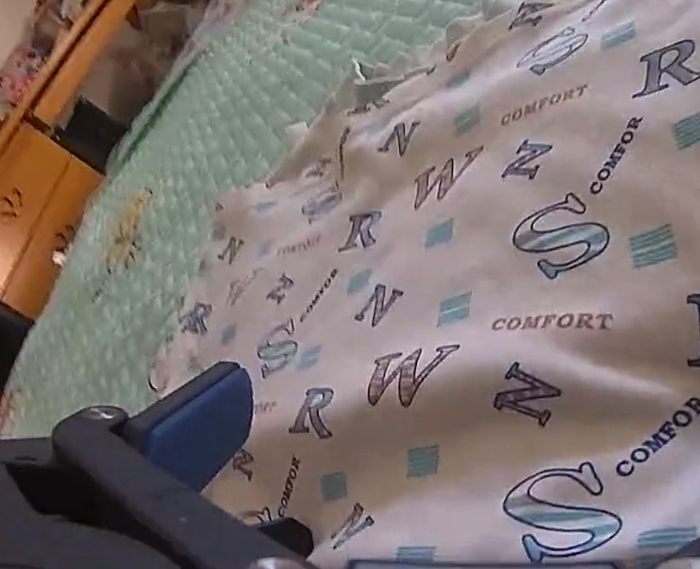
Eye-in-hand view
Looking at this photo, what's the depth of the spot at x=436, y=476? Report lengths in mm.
188 mm.
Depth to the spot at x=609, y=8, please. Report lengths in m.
0.220 m.
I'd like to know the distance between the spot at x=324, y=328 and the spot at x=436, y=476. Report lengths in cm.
9.6 cm.
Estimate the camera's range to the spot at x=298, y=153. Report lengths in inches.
15.4 in.
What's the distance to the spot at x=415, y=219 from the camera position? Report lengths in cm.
25.7 cm.
